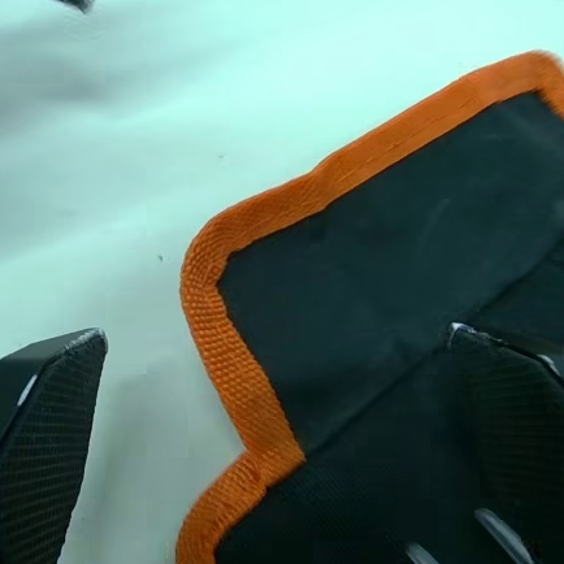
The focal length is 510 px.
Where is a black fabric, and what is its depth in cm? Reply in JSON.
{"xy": [367, 280], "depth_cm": 12.2}
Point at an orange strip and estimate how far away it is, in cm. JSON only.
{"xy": [272, 455], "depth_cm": 10.2}
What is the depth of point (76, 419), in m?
0.083
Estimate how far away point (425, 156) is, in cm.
14.2
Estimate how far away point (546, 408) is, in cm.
6.9
